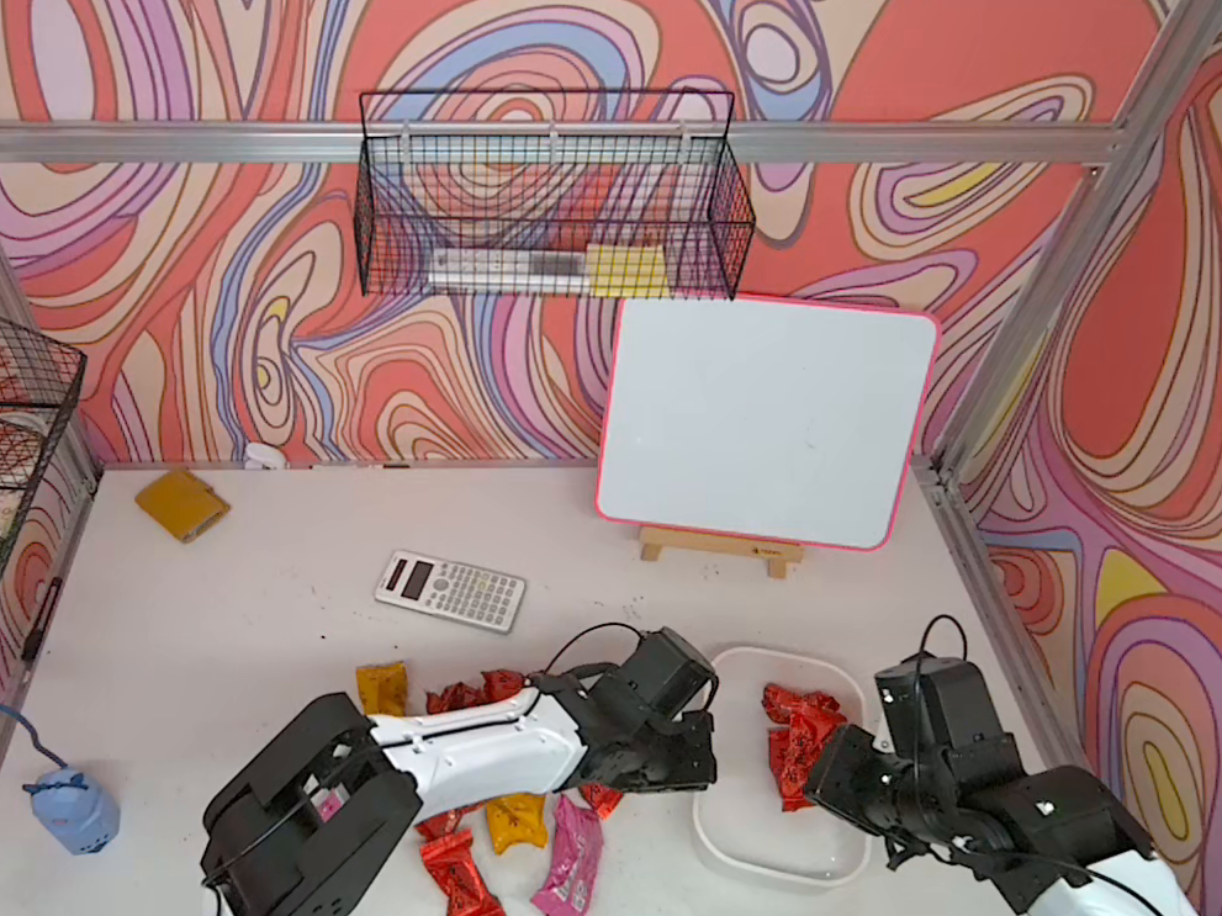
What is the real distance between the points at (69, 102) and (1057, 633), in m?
1.22
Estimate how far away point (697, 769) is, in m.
0.79
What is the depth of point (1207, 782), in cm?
83.0
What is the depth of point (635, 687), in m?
0.72
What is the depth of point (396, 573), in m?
1.09
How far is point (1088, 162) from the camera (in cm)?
91.8
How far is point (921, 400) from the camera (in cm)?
100.3
